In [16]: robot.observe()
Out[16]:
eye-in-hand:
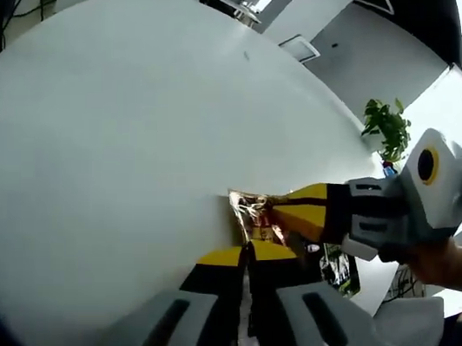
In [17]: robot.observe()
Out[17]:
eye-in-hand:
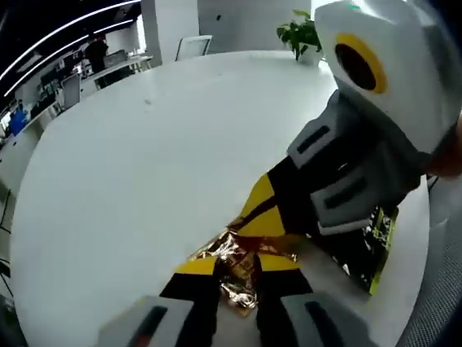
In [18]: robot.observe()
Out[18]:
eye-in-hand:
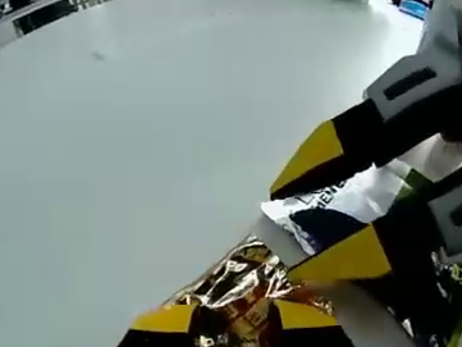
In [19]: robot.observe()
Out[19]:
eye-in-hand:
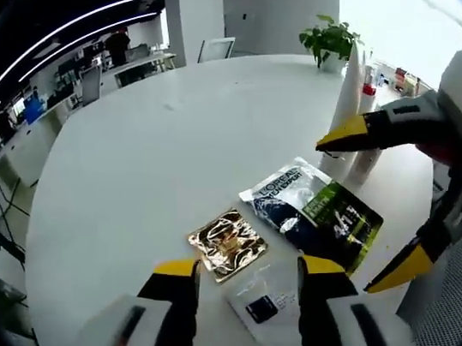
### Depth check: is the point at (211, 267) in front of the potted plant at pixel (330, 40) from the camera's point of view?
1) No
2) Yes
2

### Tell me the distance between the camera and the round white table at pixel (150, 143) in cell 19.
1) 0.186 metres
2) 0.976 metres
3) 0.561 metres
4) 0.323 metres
4

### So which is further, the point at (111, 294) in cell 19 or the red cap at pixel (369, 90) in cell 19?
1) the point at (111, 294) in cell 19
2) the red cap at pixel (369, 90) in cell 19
2

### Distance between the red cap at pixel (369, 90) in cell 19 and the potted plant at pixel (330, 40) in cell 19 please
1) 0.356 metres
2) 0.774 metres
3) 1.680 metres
2

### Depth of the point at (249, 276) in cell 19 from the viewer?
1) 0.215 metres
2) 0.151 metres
2

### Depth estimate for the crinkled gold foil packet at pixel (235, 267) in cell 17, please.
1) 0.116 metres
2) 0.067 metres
1

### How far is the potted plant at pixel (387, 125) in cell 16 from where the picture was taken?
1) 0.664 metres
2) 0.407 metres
1

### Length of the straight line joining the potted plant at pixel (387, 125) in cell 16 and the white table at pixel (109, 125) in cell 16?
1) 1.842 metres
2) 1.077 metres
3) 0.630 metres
2

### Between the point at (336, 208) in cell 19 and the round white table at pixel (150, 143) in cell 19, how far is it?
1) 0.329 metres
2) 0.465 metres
1

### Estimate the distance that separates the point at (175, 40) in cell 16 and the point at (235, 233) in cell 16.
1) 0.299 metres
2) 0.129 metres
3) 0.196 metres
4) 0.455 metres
1

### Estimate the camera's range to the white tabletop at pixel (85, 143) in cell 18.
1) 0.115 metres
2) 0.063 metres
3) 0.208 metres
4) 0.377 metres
3

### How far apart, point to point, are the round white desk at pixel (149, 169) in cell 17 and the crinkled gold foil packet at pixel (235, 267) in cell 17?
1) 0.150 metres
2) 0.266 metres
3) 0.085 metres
1

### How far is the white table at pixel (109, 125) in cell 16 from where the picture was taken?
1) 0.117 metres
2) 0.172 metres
1

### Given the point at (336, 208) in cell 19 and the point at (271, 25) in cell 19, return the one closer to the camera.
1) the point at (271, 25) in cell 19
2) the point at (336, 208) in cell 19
2

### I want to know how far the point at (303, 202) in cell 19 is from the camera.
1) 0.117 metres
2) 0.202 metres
2

